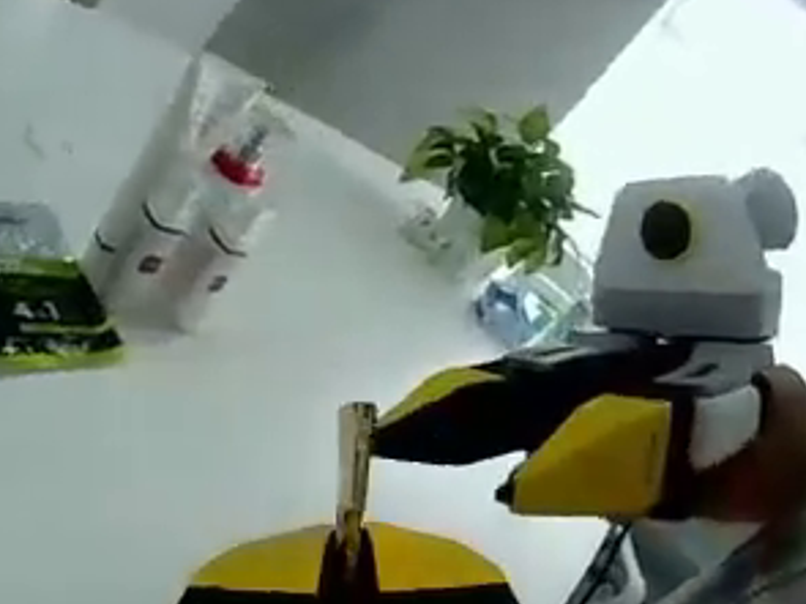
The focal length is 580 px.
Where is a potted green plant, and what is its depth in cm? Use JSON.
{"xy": [498, 165], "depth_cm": 108.5}
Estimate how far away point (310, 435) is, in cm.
42.8
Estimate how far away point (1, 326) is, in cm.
29.4
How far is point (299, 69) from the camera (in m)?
3.211
